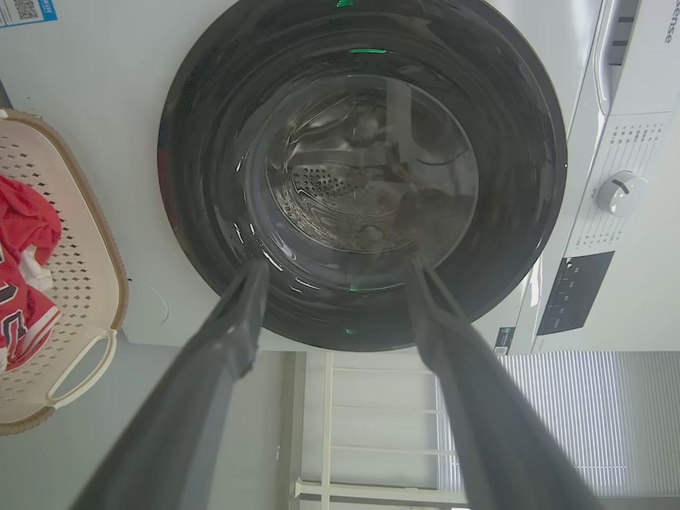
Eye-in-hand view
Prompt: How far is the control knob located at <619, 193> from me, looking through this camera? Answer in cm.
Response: Close to 40.8 cm.

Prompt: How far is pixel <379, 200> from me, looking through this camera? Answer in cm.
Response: Close to 49.8 cm.

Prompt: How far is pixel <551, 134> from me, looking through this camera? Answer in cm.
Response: Close to 35.6 cm.

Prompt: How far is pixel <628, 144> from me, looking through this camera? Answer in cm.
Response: Close to 38.6 cm.

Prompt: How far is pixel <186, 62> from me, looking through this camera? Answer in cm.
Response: Close to 35.9 cm.

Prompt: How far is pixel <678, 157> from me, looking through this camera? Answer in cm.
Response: Close to 40.0 cm.

